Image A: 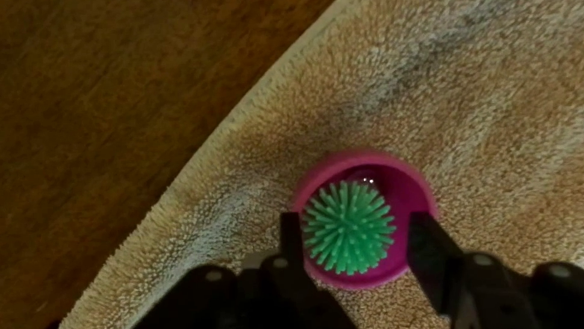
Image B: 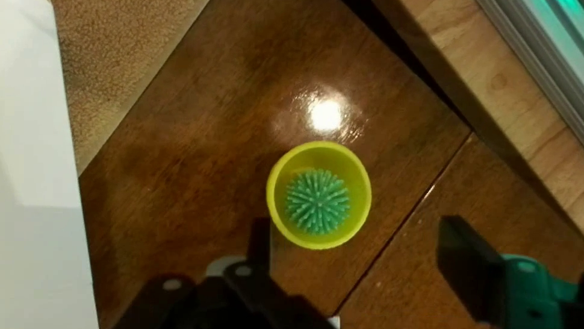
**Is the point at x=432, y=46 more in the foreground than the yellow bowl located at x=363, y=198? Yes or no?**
no

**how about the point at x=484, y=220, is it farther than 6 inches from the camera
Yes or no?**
yes

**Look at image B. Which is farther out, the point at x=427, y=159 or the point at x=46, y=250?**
point at x=427, y=159

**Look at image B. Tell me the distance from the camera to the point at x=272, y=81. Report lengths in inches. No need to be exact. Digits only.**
11

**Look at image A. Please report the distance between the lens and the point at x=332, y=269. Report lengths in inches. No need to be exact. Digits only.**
7

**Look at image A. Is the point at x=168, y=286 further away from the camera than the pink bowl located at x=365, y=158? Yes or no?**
yes

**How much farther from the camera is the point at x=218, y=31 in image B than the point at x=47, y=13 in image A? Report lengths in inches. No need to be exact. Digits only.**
4

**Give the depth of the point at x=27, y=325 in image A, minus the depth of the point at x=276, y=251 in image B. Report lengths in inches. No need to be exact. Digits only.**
-2

